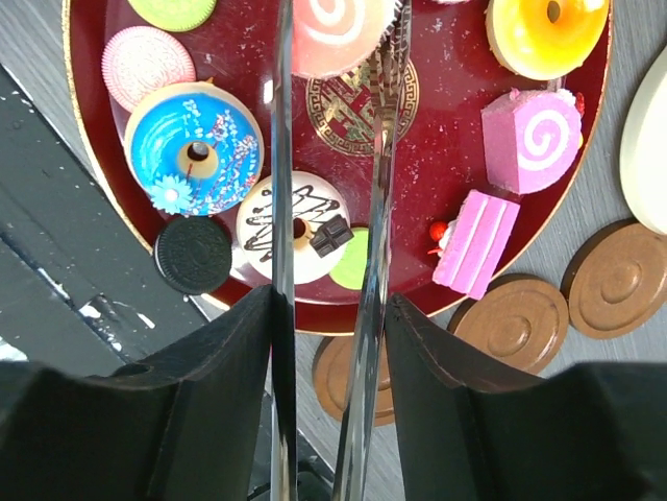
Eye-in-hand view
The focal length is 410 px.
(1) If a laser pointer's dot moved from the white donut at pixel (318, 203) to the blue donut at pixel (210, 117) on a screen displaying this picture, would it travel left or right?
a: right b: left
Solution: b
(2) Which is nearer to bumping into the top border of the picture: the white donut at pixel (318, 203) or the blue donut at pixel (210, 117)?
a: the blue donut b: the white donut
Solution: a
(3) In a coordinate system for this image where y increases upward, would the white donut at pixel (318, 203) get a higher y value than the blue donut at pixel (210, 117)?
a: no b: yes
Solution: a
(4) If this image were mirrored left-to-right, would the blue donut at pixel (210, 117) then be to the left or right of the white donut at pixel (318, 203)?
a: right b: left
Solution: a
